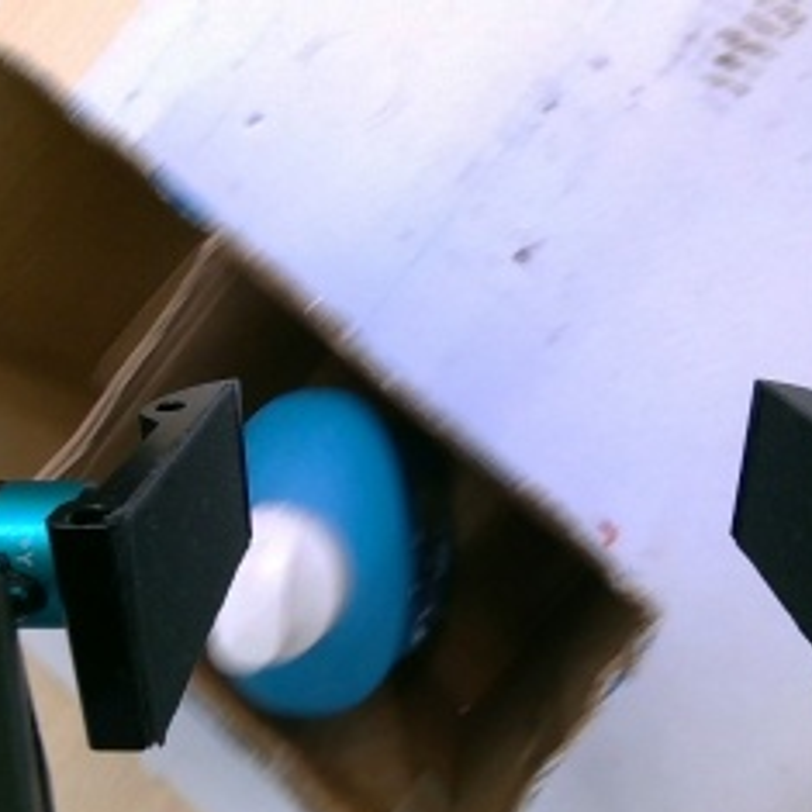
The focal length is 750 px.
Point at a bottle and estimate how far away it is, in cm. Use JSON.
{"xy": [329, 609], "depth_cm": 16.2}
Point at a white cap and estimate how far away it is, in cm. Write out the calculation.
Location: (288, 589)
Edge pixels: (260, 669), (312, 515)
Span in pixels = sqrt((312 - 260)**2 + (669 - 515)**2) = 163 px
Real span ~ 3.4 cm
Depth = focal length * real span / span in pixels = 750 * 3.4 / 163 = 15.6 cm
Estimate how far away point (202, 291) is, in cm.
21.3
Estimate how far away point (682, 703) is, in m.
0.333
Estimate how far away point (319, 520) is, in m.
0.170
